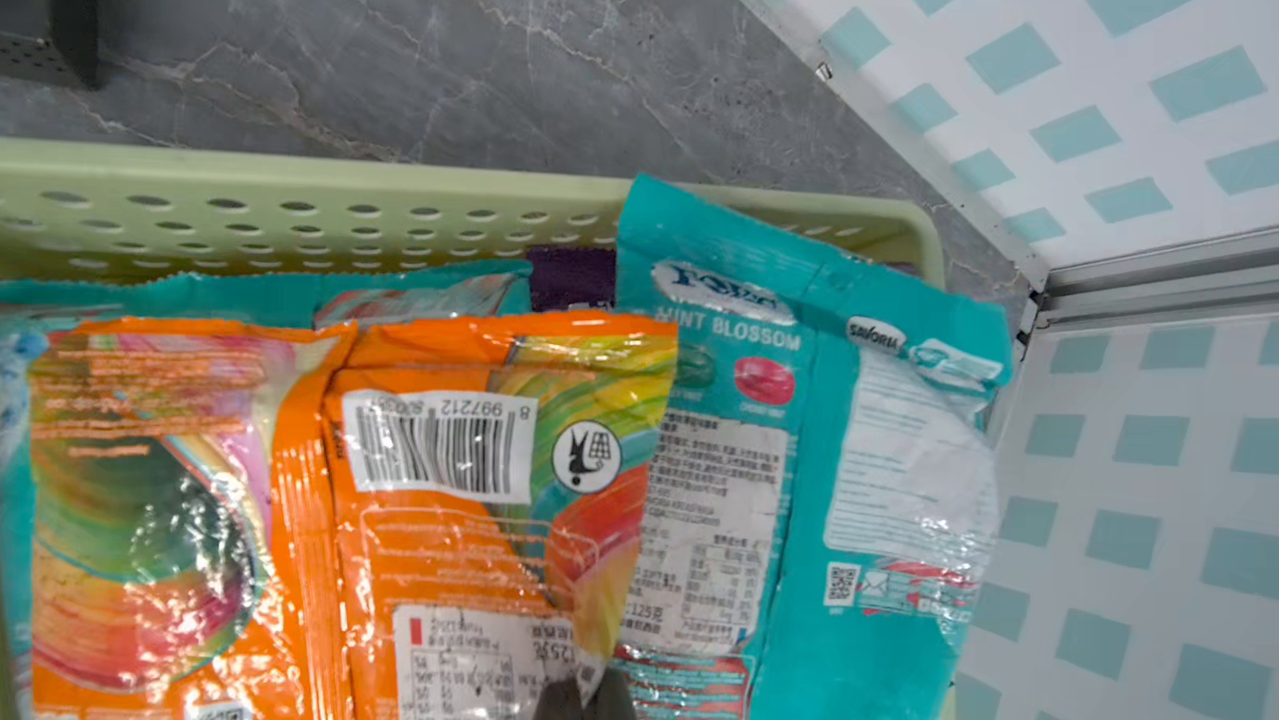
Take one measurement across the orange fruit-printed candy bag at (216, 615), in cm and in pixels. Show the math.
Actual size ≈ 5.9 cm
Edges: (33, 617), (339, 615)
Apparent size = sqrt((339 - 33)^2 + (617 - 615)^2) = 306 px
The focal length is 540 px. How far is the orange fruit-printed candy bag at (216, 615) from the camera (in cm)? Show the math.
Distance = focal length * actual size / apparent size = 540 * 5.9 / 306 = 10.4 cm
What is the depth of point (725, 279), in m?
0.153
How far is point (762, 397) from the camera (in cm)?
14.8
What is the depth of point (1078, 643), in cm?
31.8
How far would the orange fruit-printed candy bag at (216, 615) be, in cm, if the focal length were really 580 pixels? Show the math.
Distance = focal length * actual size / apparent size = 580 * 5.9 / 306 = 11.2 cm
